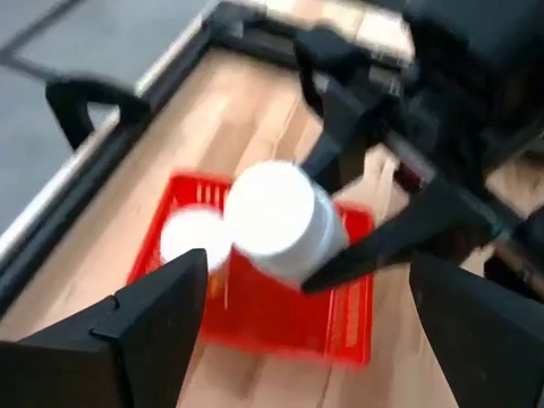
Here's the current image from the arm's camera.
Q1. State the position of the pill bottle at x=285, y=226 relative to the fingertips of the gripper as x, y, z values in cm, with the camera axes being x right, y down, z forward.
A1. (-0.9, -1.2, 2.1)

